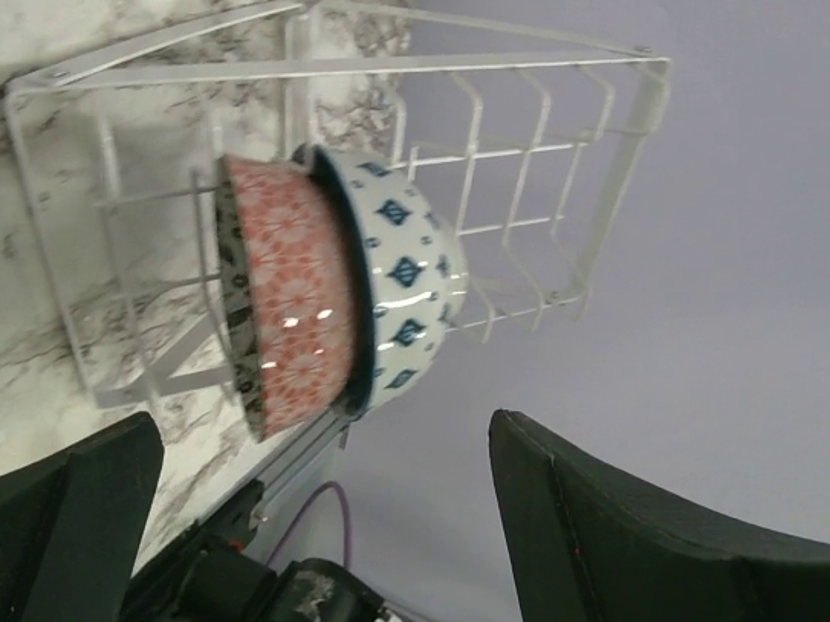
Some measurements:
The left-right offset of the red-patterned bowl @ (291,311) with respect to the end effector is 1.2cm to the left.
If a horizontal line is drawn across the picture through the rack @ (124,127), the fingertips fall below it.
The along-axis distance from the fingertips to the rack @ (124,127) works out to 16.3cm.
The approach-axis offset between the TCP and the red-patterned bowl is 5.5cm.
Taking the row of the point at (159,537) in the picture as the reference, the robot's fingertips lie above it.
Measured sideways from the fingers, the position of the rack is 9.2cm to the left.
